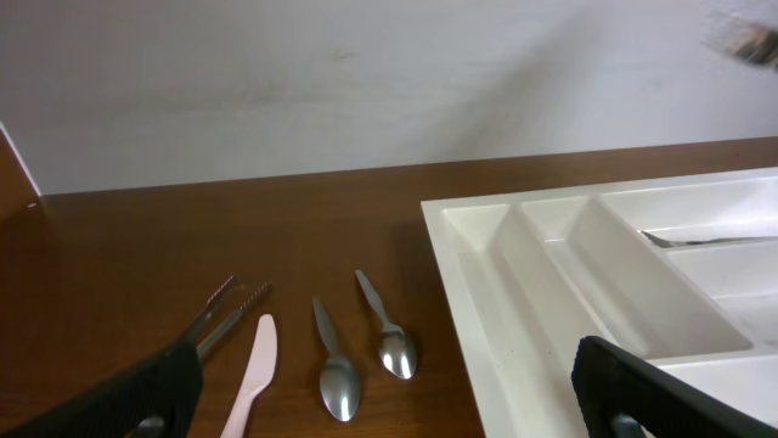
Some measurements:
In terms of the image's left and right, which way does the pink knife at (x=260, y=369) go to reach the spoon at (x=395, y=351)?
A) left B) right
B) right
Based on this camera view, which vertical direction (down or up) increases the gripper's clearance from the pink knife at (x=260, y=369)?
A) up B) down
A) up
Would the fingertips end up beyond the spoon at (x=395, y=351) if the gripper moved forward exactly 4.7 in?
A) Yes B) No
B) No
